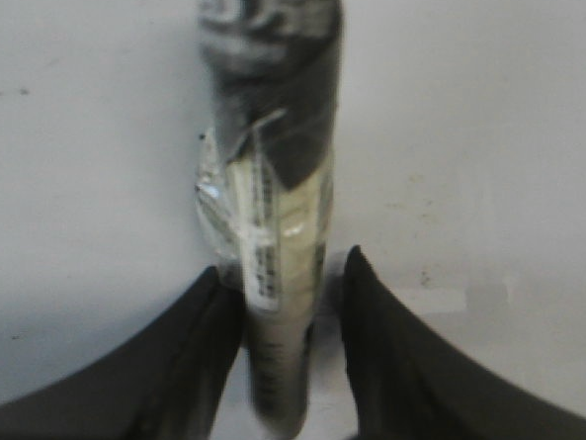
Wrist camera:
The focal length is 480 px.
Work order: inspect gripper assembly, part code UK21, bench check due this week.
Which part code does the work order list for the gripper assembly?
UK21

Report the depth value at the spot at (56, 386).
approximately 7.1 centimetres

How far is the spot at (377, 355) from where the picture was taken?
approximately 9.0 centimetres

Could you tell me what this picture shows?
A blurry close-up shows a long upright object, dark grey at the top and cream with grey stripes lower down, between two dark gripper fingers against a pale, speckled surface.

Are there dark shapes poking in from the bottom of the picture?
Yes, two dark finger-like shapes come in from the bottom.

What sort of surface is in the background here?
A pale, greyish, speckled surface

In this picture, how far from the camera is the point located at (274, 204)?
approximately 9.2 centimetres

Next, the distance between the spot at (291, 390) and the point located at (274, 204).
approximately 4.9 centimetres

